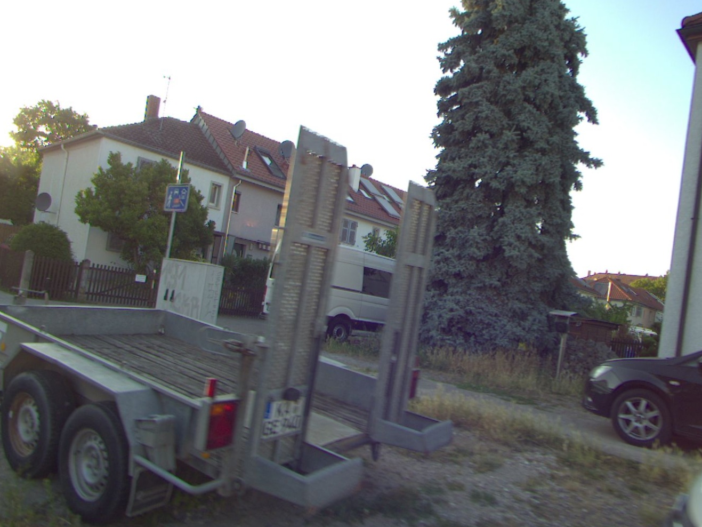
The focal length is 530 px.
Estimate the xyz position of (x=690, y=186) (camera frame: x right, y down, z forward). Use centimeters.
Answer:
(545, -119, 816)

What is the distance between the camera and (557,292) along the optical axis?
11.1 meters

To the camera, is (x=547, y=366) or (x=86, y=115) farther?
(x=86, y=115)

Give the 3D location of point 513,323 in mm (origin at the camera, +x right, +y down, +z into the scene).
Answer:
(3298, 1172, 10430)

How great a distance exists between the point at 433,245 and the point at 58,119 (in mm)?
57822

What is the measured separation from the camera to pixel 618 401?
5.78m

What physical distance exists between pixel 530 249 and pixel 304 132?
8498 millimetres

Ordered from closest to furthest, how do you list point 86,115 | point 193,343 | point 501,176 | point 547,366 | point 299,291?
point 299,291
point 193,343
point 547,366
point 501,176
point 86,115

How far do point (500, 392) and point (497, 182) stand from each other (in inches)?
171

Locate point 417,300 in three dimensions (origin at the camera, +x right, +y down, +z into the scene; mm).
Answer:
(515, 272, 4052)

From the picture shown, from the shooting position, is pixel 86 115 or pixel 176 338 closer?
pixel 176 338

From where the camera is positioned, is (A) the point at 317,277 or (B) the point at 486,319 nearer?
(A) the point at 317,277

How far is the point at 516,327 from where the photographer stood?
1034cm

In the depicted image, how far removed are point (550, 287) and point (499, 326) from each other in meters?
1.68

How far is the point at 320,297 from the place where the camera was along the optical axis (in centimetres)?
303

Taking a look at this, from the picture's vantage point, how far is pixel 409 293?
12.8ft

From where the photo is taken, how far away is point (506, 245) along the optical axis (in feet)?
33.9

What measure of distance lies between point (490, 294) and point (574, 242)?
247 cm

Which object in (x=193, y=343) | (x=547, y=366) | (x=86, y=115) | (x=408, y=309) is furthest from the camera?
(x=86, y=115)

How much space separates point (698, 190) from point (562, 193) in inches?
147

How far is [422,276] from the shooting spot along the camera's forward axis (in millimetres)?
4025

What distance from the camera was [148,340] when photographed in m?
5.54

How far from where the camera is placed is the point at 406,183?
3.62 m
